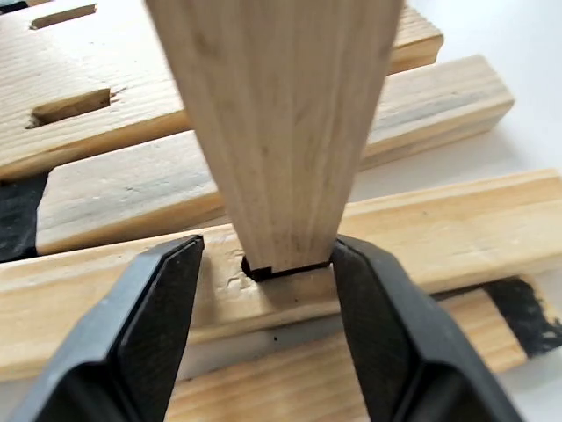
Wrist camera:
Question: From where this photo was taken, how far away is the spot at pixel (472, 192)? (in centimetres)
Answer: 11.4cm

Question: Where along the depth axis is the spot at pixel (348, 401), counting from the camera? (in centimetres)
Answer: 9.1cm

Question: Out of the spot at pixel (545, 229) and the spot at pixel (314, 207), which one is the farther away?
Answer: the spot at pixel (545, 229)

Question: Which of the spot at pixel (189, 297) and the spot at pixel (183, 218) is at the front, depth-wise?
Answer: the spot at pixel (189, 297)

